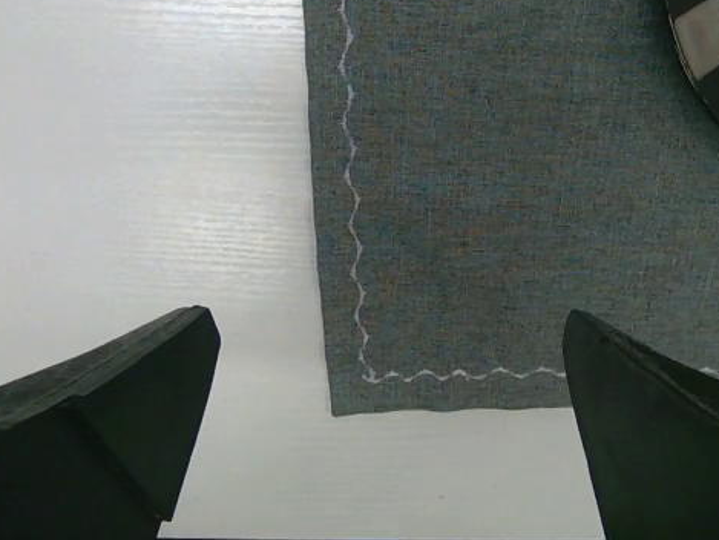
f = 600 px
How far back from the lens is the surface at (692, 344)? 29.2 cm
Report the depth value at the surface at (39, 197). 27.5 cm
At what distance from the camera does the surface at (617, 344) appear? 11.1 cm
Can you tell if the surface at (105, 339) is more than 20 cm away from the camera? yes
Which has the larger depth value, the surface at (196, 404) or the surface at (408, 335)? the surface at (408, 335)
